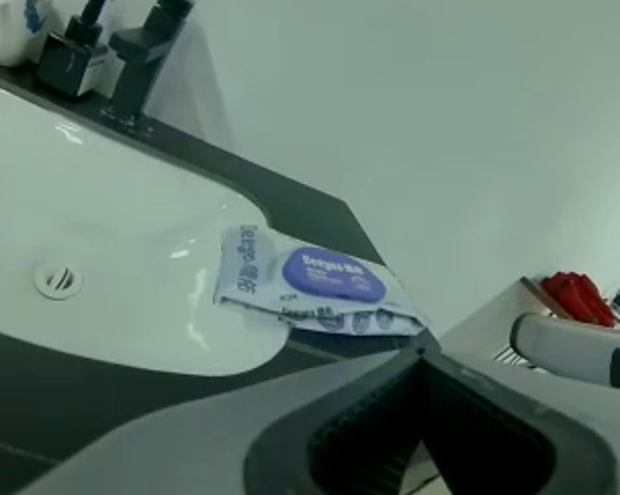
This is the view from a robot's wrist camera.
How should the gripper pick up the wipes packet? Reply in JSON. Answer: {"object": "wipes packet", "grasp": "pinch the near end that overhangs the counter", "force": "gentle", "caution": "the packet is soft, so avoid squeezing it hard or dropping it in the basin"}
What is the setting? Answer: A bathroom sink counter
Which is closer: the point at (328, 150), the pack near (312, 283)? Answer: the pack near (312, 283)
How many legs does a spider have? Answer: A spider has eight legs.
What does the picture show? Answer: A robot gripper reaches toward a soft white and purple packet lying on the edge of a white sink set in a dark counter, with a dark faucet and a bottle behind.
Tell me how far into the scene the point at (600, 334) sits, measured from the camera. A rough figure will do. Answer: roughly 9 cm
